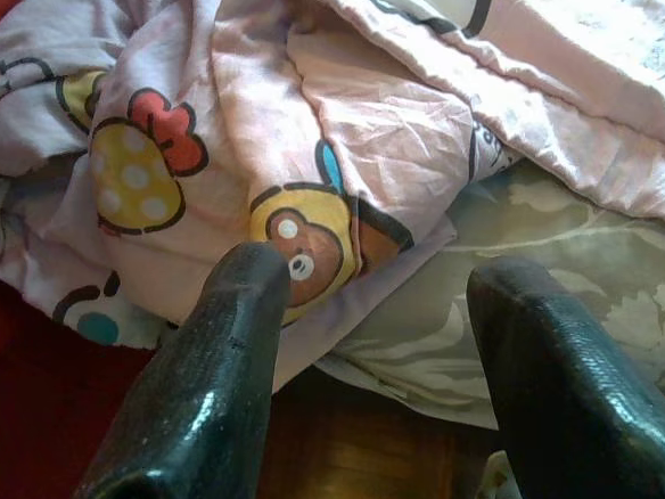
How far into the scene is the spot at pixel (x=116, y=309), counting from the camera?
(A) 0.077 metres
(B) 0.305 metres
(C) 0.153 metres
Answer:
B
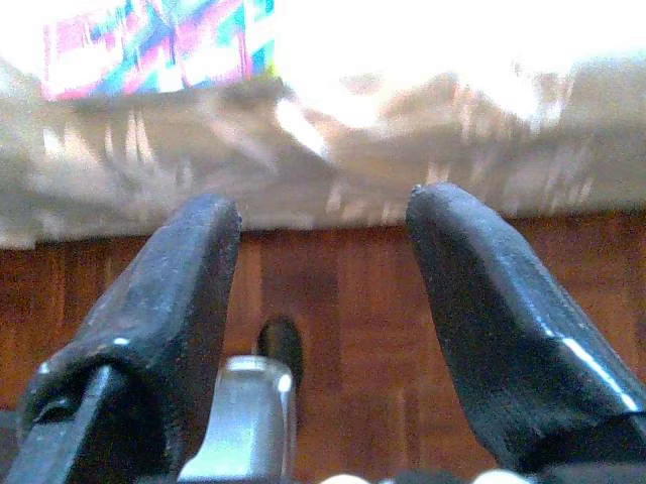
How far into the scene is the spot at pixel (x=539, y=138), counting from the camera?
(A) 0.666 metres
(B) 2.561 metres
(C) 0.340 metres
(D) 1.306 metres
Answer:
C
